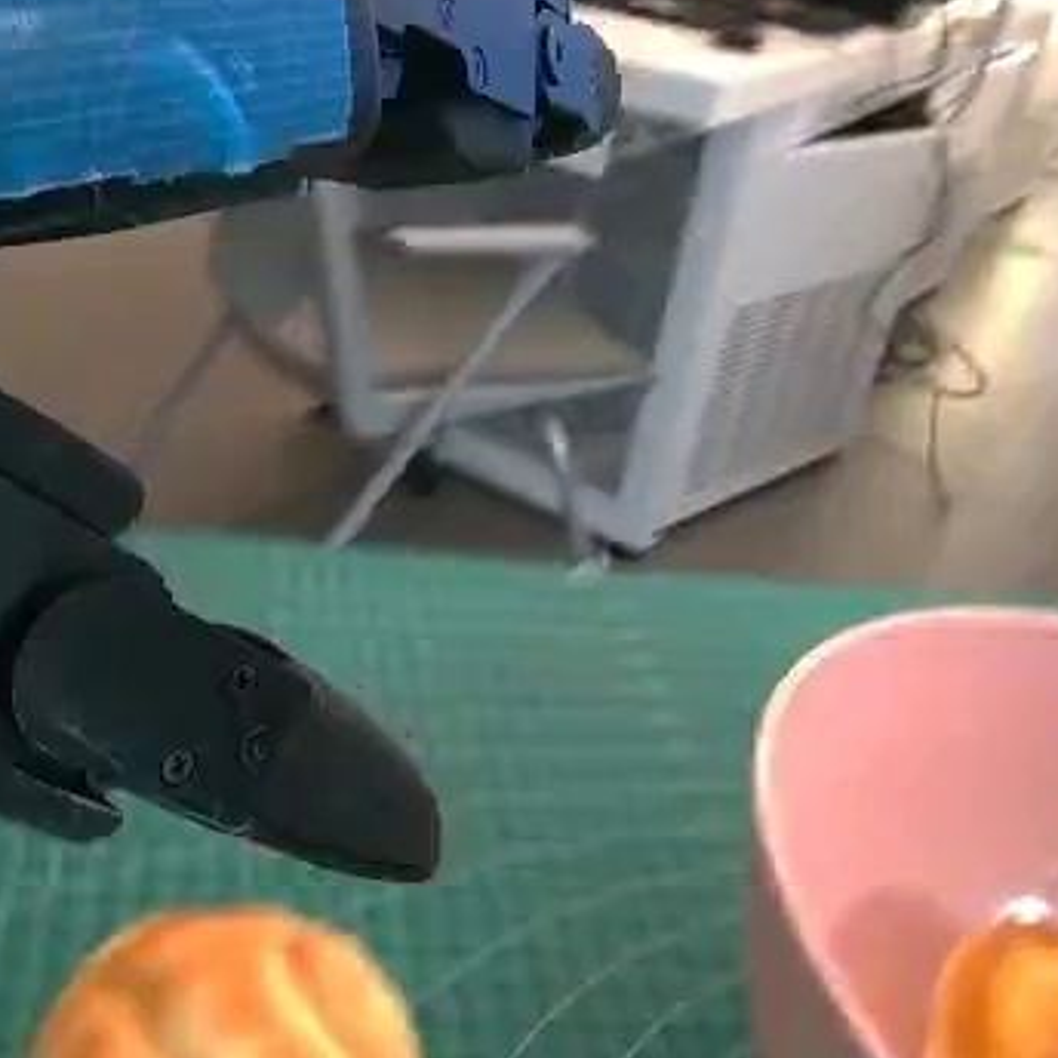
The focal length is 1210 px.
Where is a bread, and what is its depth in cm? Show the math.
Pixel: (226, 998)
Endpoints: (63, 993), (398, 993)
Size in the image = 398 − 63 = 335 px
Real size ≈ 6.8 cm
Depth = focal length × real size / size in the image = 1210 × 6.8 / 335 = 24.6 cm
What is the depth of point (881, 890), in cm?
28.0
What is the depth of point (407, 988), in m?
0.28
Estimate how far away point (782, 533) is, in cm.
157.2
